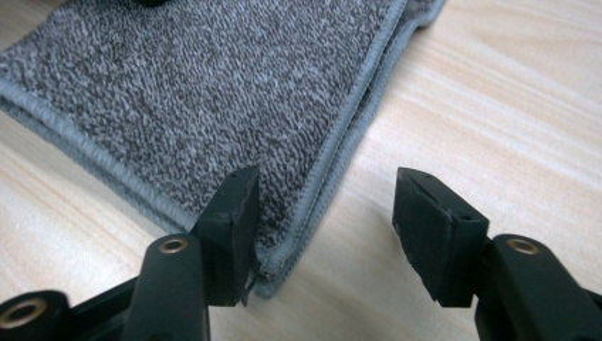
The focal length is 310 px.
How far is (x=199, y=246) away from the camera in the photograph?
0.064m

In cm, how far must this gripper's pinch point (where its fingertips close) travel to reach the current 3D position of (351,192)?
1.2

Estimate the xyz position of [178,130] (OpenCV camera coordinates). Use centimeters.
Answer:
(-4.8, -1.6, 12.2)

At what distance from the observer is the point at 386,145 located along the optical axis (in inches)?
4.95

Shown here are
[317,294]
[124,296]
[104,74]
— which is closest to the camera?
[124,296]

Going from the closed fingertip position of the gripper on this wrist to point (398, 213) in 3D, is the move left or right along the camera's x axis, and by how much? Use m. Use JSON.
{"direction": "right", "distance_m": 0.020}

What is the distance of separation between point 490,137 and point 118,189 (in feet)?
0.491

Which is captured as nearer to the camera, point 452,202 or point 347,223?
point 452,202

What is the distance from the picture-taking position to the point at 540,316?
0.047 metres

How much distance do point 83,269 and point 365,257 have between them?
0.326 ft

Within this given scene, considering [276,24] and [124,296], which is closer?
[124,296]

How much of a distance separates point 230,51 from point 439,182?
105 mm

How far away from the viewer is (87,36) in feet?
0.439

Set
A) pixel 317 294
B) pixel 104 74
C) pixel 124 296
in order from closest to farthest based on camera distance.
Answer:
pixel 124 296 < pixel 317 294 < pixel 104 74

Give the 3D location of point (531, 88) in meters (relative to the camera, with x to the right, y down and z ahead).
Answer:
(0.103, -0.037, 0.136)

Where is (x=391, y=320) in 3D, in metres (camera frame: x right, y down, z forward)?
(0.030, 0.049, 0.100)

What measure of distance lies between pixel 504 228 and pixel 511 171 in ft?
0.079

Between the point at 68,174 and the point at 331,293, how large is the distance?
11.2 centimetres

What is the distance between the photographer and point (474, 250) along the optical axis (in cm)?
6.7

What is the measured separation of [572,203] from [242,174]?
4.83 inches

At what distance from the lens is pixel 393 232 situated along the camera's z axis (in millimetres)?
112

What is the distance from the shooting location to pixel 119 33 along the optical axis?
13.7cm

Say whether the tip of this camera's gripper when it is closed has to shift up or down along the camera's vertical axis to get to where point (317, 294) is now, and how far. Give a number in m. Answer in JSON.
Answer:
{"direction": "down", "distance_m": 0.033}

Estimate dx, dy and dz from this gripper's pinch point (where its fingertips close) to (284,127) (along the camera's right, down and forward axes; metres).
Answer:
(-0.015, -0.026, 0.010)

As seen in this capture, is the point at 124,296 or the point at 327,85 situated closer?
the point at 124,296

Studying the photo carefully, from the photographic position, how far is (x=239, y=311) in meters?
0.102

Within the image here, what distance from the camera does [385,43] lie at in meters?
0.136
